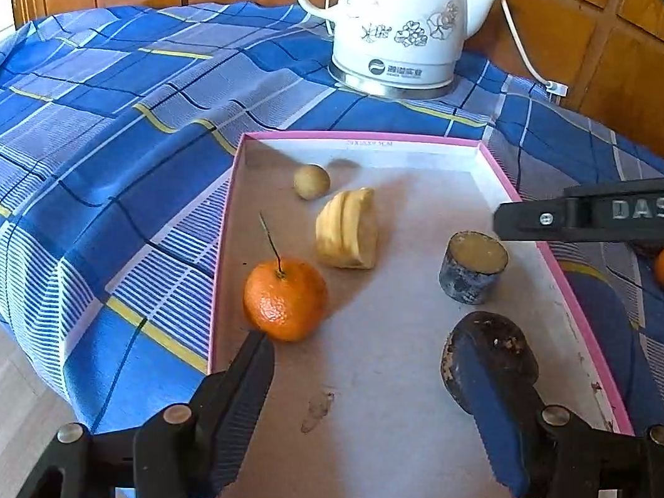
If the true camera distance of the kettle were mistakenly recorded as the distance of the tangerine at (282, 293), would the recorded value for the tangerine at (282, 293) be too high or too low?
a: too low
b: too high

b: too high

To stretch a string straight from the camera to one object, which needs the shorter string, the tangerine at (282, 293) or the kettle?
a: the tangerine
b: the kettle

a: the tangerine

After swapping the kettle with the tangerine at (282, 293), is the tangerine at (282, 293) on the left or right side of the kettle, as seen by the camera?
a: right
b: left

a: right

Measuring each object's horizontal distance from the right edge of the image, which is farther, the kettle or the tangerine at (282, 293)?
a: the kettle
b: the tangerine

b: the tangerine

